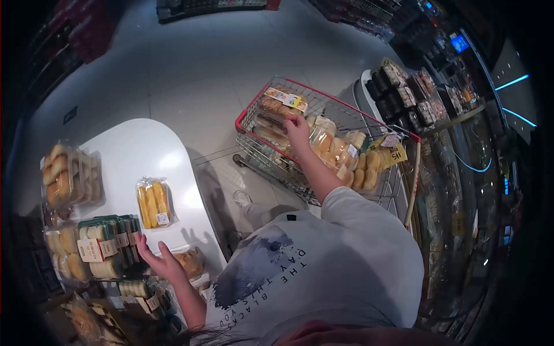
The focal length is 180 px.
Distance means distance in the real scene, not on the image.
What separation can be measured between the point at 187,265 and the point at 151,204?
255mm

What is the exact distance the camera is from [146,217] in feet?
1.707

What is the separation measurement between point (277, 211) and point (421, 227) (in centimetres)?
108.1

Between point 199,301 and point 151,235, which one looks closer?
point 199,301

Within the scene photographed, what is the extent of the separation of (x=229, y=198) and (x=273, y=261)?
3.573 ft

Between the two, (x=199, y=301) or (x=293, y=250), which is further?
(x=199, y=301)

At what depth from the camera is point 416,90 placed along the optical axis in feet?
4.438

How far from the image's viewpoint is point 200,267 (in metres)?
0.519

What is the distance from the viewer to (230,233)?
4.092 feet

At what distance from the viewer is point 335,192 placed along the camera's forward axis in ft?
1.281

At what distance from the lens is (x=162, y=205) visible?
1.791ft

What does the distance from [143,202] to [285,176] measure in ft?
2.251

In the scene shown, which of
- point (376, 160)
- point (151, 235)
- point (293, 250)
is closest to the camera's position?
point (293, 250)

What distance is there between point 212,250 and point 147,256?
1.253ft

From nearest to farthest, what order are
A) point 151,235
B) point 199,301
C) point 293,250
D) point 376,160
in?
point 293,250 < point 199,301 < point 151,235 < point 376,160

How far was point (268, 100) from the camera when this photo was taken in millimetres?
727

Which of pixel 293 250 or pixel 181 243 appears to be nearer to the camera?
pixel 293 250

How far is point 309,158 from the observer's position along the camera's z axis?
420 millimetres

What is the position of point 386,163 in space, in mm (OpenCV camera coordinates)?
(516, -30, 678)

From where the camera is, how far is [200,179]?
1.194 m

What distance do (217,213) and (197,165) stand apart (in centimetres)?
38.6

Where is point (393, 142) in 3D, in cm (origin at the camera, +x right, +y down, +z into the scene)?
(58.2, -13.2, 68.9)

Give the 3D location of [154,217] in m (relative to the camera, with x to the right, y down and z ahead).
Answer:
(-0.424, 0.169, 0.524)
